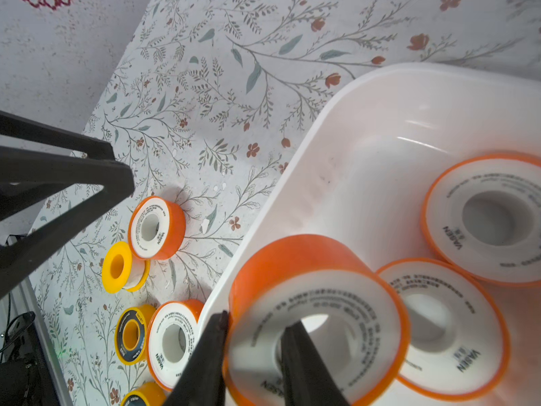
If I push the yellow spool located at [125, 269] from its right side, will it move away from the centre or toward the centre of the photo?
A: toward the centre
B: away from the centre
B
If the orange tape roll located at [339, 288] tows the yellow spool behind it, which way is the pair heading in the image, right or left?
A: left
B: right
B
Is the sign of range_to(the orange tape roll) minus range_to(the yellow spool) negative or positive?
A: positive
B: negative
B
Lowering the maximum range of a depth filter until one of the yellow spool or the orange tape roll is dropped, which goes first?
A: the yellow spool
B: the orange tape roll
A
